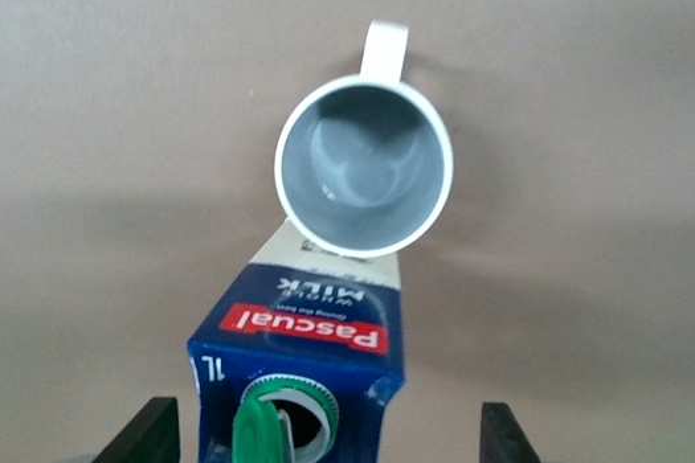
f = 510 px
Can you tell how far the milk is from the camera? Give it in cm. 15.4 centimetres
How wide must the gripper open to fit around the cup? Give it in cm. 7.8 centimetres
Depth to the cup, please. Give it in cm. 32.8 centimetres
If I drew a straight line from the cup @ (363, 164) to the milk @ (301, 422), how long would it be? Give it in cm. 20.2 centimetres
